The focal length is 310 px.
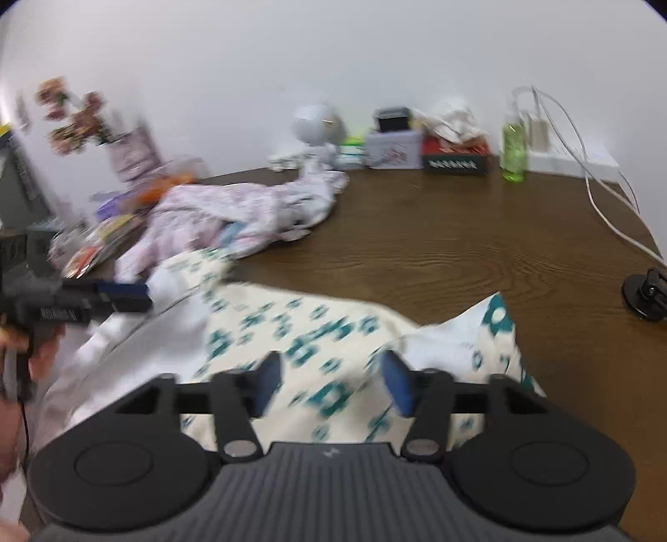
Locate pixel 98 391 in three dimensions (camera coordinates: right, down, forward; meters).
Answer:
(-0.270, 0.125, 0.265)

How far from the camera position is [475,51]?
361 millimetres

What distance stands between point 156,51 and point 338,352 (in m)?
0.91

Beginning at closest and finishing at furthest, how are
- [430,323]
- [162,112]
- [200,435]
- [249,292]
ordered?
[200,435]
[430,323]
[249,292]
[162,112]

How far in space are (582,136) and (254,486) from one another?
0.60m

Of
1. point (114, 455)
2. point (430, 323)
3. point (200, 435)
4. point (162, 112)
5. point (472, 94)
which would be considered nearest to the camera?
point (114, 455)

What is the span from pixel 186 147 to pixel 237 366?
31.37 inches

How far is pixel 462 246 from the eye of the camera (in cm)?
31.6

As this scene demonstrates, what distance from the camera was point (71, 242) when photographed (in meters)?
0.64

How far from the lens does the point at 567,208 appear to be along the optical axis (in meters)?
0.32

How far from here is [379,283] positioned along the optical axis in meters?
0.31

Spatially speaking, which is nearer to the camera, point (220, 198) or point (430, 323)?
point (430, 323)

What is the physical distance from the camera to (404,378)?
99mm

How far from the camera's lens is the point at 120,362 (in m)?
0.30

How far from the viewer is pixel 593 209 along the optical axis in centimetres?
30.0

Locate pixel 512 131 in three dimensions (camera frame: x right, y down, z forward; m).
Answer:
(0.261, -0.220, 0.360)

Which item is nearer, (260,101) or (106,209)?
(260,101)

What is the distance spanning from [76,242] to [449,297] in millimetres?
925

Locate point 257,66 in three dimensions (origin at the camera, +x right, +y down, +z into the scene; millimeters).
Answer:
(-164, -466, 538)

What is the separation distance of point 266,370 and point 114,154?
104.9 centimetres

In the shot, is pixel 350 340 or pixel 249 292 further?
pixel 249 292

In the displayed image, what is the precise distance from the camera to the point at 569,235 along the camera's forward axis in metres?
0.28

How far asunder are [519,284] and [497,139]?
0.34 meters
